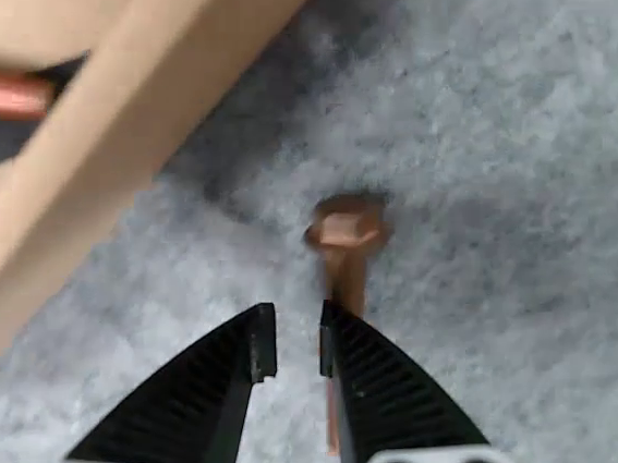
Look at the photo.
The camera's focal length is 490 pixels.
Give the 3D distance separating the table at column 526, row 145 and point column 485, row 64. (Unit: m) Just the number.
0.021

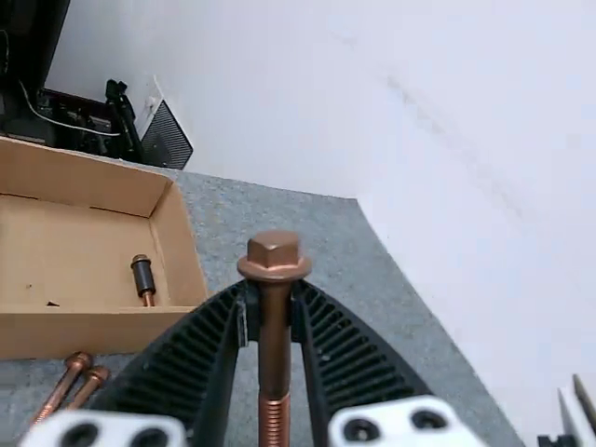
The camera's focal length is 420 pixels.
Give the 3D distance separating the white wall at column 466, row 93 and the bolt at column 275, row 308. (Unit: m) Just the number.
0.622

